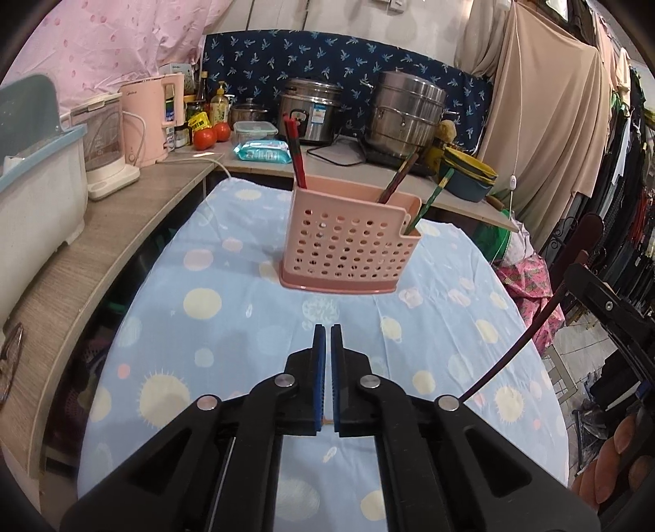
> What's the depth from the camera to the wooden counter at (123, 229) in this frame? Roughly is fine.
0.31 m
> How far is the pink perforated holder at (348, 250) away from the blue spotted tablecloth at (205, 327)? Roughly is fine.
0.21 m
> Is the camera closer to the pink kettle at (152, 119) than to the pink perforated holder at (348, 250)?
no
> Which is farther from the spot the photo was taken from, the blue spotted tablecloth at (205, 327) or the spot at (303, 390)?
the blue spotted tablecloth at (205, 327)
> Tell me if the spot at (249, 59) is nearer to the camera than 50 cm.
no
